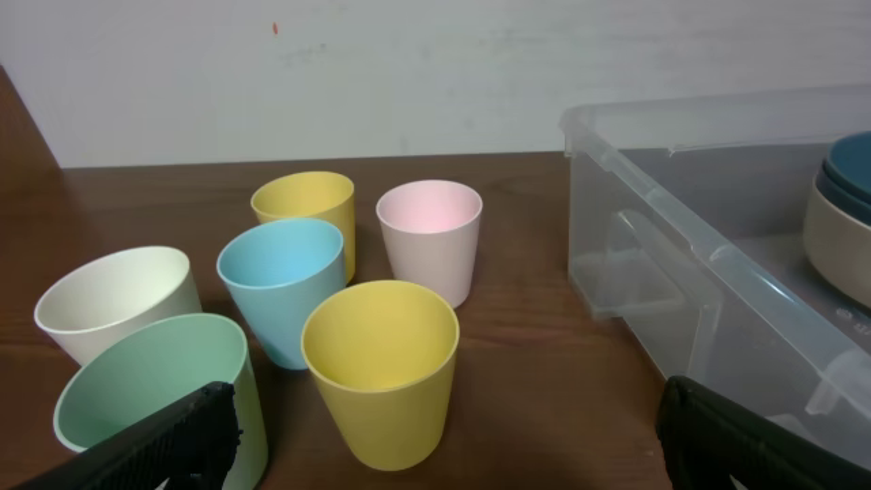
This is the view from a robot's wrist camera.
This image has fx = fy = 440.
Judging from the image, the yellow cup at (383, 328) is about 0.098 metres long.
In the comparison between the yellow cup at (383, 328) and the blue bowl at (848, 162), the closer to the camera is the yellow cup.
The yellow cup at (383, 328) is approximately 0.068 metres in width.
Of the container at (739, 170) and the green cup at (185, 353), the lower depth value goes to the green cup.
